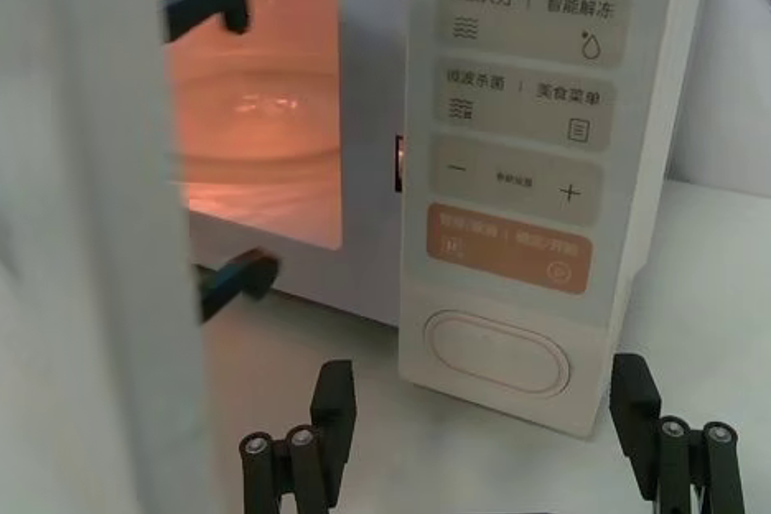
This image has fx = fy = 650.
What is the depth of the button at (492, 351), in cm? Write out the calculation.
True span ≈ 5.6 cm
Opposite edges: (426, 330), (569, 375)
Span in the image = √((569 - 426)² + (375 - 330)²) = 150 px
Distance = focal length × true span / span in the image = 650 × 5.6 / 150 = 24.3 cm
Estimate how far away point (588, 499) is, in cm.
23.8
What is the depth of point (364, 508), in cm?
23.1
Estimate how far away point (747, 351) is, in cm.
31.8
